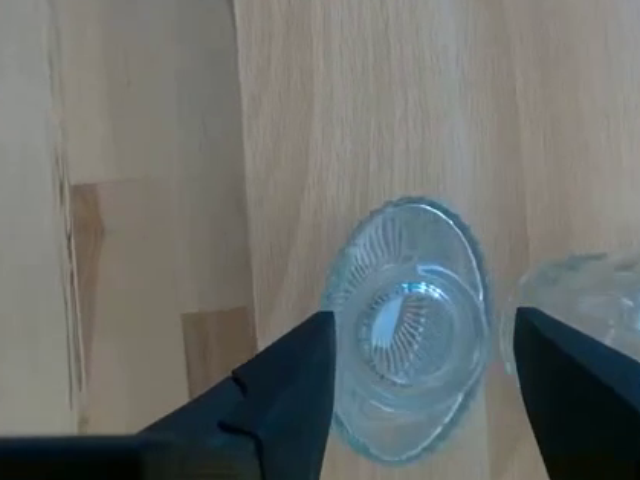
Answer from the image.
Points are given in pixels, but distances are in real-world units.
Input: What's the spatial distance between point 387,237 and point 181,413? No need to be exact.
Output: I get 13 centimetres.
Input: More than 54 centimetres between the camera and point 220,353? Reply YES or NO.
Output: NO
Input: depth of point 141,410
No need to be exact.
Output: I'd estimate 23 centimetres.
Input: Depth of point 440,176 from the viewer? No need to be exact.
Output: Estimated at 19 centimetres.
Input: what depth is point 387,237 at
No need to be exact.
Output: Estimated at 18 centimetres.
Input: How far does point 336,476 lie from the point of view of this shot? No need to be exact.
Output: I'd estimate 19 centimetres.
